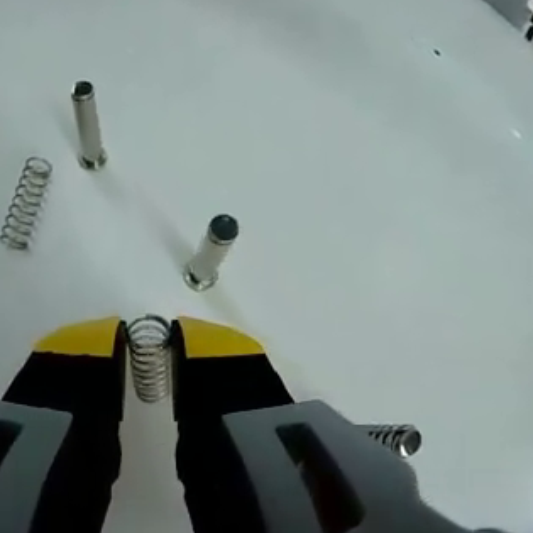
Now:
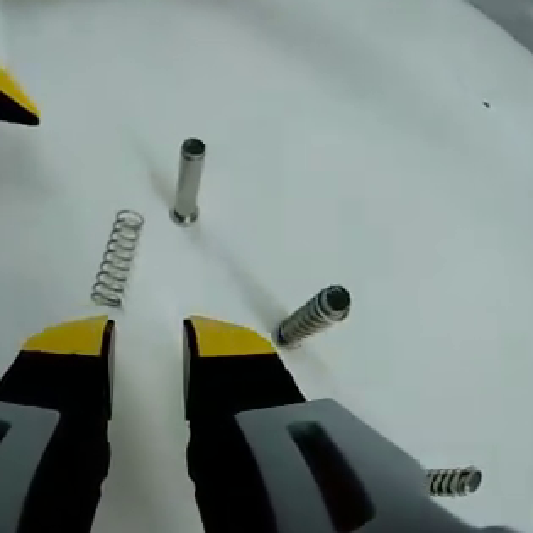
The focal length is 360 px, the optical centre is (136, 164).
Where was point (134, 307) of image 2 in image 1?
[42, 248]
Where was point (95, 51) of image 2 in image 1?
[25, 16]
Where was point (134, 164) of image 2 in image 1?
[51, 116]
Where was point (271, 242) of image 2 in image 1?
[183, 183]
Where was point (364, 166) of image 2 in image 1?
[290, 109]
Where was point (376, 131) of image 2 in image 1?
[307, 75]
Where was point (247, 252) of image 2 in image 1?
[157, 193]
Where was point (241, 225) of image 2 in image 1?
[151, 167]
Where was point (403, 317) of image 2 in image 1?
[333, 259]
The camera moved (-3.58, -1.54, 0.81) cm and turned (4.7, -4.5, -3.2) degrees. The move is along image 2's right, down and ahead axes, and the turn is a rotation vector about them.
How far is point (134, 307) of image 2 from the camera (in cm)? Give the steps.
In image 1: (42, 248)
Lens distortion: too large to triangulate
Depth: about 17.1 cm
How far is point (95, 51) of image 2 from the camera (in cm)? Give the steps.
In image 1: (25, 16)
Lens distortion: too large to triangulate
Depth: about 32.7 cm
